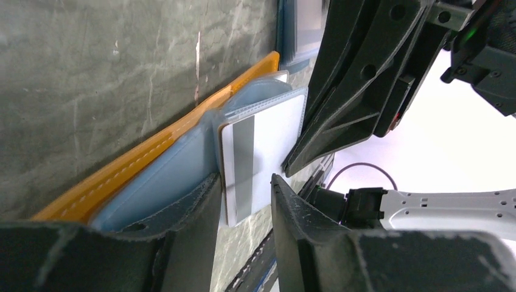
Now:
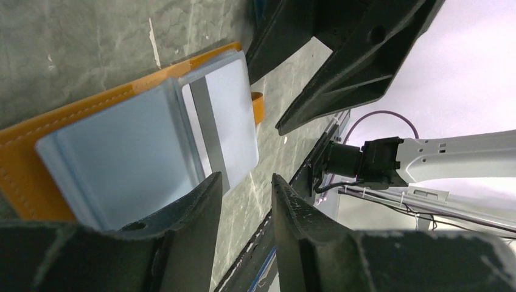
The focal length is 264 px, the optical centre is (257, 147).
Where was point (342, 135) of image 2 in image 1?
[326, 182]
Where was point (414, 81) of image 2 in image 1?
[394, 139]
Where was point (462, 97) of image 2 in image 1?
[436, 159]
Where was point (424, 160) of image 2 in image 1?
[407, 213]
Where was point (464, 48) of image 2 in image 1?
[438, 115]
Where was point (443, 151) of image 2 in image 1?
[425, 205]
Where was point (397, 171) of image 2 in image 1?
[381, 221]
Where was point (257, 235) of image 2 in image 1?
[244, 270]
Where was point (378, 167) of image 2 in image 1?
[362, 215]
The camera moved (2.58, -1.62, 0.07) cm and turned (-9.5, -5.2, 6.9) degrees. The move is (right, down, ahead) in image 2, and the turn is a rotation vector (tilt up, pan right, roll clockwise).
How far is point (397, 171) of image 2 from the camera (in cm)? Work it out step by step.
In image 1: (381, 221)
Lens distortion: small
With the camera's turn undone = (381, 221) rotated by (9.5, 5.2, -6.9) degrees = (413, 161)
Parallax in x = 413 - 397 = 16 px
Pixels from centre = 413 - 257 = 156 px
Depth = (focal length · move right - pixels from centre · move ahead) / parallax = (264 · 2.58 - 156 · 0.07) / 16 = (681.12 - 10.92) / 16 = 670.2 / 16 = 41.9 cm
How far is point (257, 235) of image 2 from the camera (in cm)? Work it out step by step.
In image 1: (244, 270)
Lens distortion: small
With the camera's turn undone = (244, 270) rotated by (9.5, 5.2, -6.9) degrees = (280, 220)
Parallax in x = 280 - 257 = 23 px
Pixels from centre = 280 - 257 = 23 px
Depth = (focal length · move right - pixels from centre · move ahead) / parallax = (264 · 2.58 - 23 · 0.07) / 23 = (681.12 - 1.61) / 23 = 679.51 / 23 = 29.5 cm
